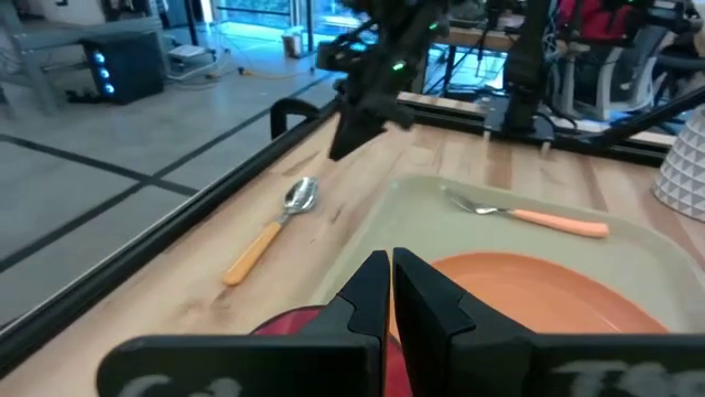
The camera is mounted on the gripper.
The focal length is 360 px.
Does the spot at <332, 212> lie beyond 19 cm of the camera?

Yes

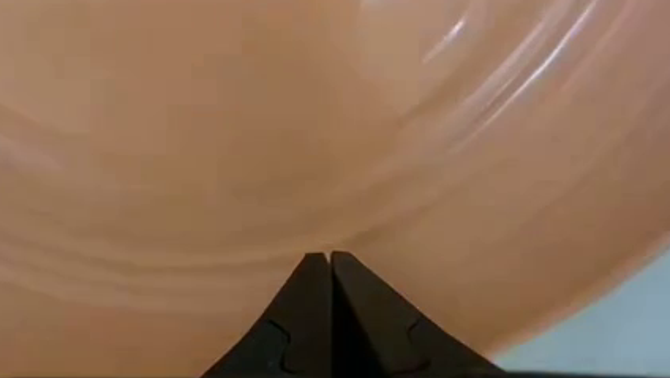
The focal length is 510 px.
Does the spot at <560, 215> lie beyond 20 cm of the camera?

No

